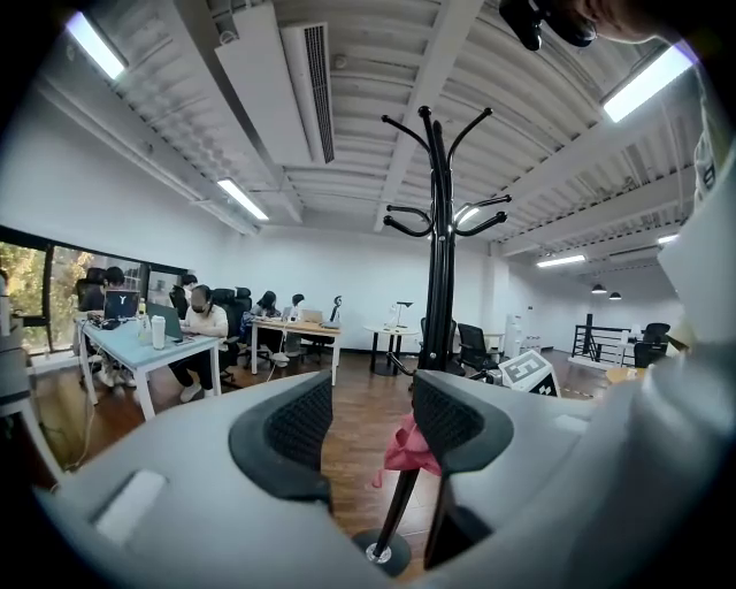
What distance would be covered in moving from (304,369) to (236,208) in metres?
3.20

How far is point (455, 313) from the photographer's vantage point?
11.869 feet

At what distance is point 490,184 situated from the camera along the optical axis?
1.96 meters

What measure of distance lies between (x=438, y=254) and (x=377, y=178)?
2498mm

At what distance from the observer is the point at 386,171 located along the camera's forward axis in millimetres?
2127

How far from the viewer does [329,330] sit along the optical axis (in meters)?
2.13

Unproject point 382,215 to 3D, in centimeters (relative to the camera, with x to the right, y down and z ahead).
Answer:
(20.3, -133.3, 296.5)

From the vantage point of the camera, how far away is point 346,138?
159.5 cm

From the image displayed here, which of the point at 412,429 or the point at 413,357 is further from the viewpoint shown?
the point at 413,357

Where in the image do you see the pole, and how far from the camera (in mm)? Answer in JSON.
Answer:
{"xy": [437, 266], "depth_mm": 349}

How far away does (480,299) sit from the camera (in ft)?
12.11

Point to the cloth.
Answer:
(408, 450)

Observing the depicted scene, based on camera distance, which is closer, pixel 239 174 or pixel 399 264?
pixel 239 174

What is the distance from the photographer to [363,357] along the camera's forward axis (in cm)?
331.9

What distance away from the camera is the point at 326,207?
3283 millimetres

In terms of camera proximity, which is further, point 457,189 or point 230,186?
point 457,189

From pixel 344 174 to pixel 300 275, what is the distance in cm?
206.4

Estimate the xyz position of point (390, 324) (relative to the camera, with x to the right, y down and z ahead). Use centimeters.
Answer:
(34.1, 61.6, 300.9)

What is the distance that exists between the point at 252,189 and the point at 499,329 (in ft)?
20.13
